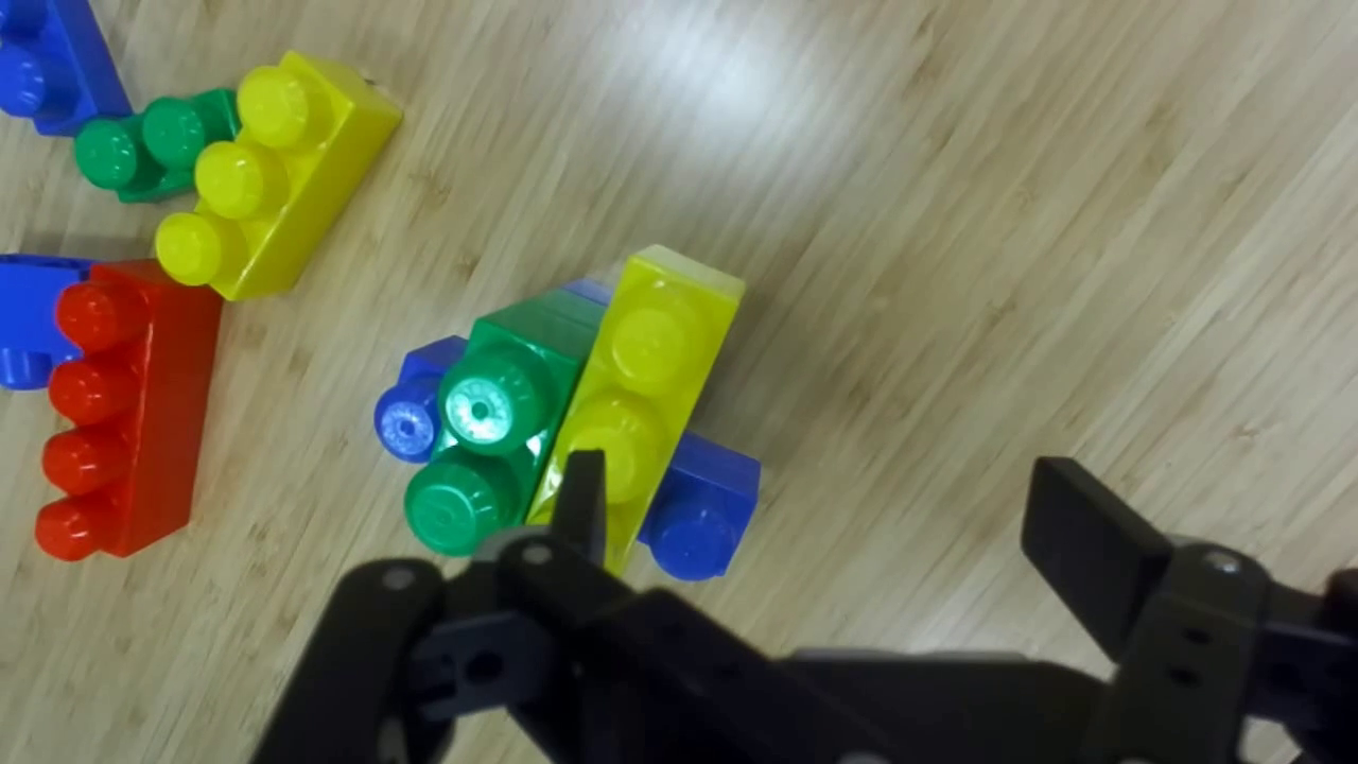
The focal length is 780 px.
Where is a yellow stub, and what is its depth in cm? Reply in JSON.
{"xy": [676, 298], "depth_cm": 18.8}
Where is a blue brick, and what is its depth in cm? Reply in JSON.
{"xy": [35, 277], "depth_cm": 32.2}
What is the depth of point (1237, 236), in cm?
28.0
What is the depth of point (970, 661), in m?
0.094
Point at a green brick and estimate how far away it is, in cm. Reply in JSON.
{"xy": [139, 150], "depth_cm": 29.9}
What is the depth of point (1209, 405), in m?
0.295
